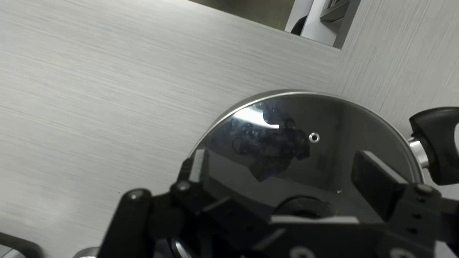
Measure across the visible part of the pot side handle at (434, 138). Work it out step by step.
Actual span ≈ 7.3 cm
Edges: (434, 108), (434, 181)
Span in pixels = 181 − 108 = 73 px
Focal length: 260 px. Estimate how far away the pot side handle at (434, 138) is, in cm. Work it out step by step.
Depth = focal length × actual span ÷ span in pixels = 260 × 7.3 ÷ 73 = 26.0 cm
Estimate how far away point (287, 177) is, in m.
0.246
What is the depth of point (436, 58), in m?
0.333
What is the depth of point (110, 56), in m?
0.346
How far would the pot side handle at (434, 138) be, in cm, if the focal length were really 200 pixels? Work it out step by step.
Depth = focal length × actual span ÷ span in pixels = 200 × 7.3 ÷ 73 = 20.0 cm
